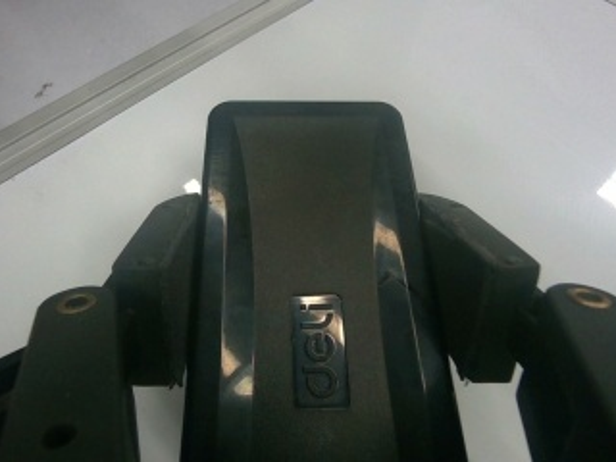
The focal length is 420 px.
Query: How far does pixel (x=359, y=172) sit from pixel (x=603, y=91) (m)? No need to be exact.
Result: 0.18
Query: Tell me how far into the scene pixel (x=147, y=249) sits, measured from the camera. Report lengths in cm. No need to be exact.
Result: 7
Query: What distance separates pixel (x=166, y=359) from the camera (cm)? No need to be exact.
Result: 7
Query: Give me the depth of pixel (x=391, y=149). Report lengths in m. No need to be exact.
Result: 0.10
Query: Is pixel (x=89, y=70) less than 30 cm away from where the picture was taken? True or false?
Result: True
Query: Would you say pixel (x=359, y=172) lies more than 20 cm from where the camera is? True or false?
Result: False
